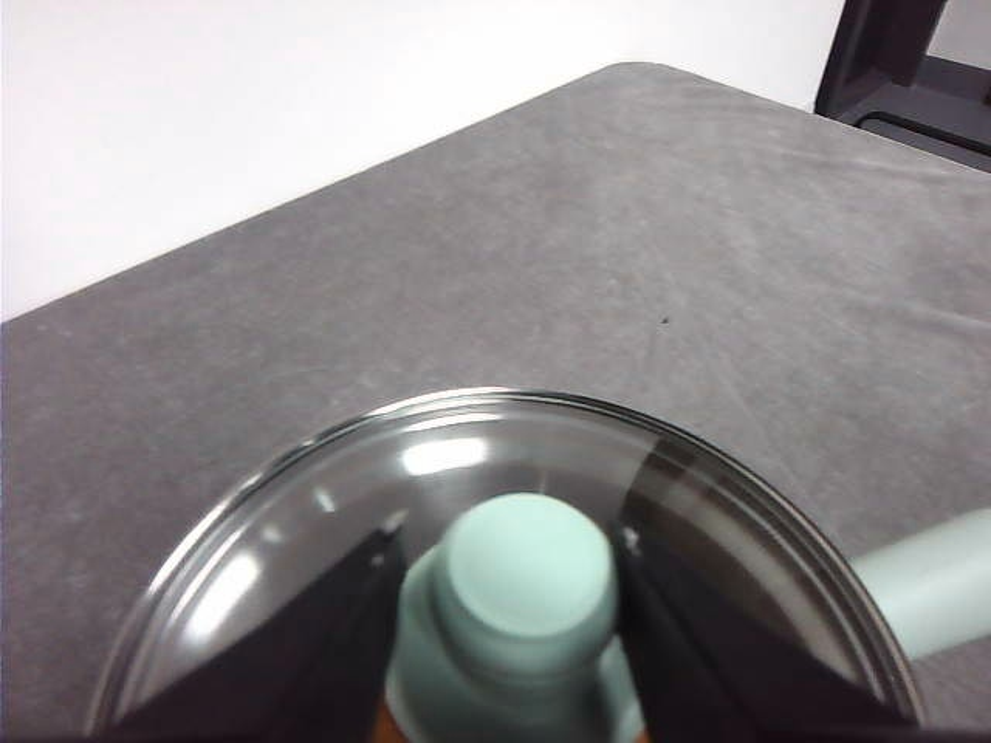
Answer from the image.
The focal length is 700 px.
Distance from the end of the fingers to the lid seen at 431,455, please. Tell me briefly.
Estimated at 6.8 centimeters.

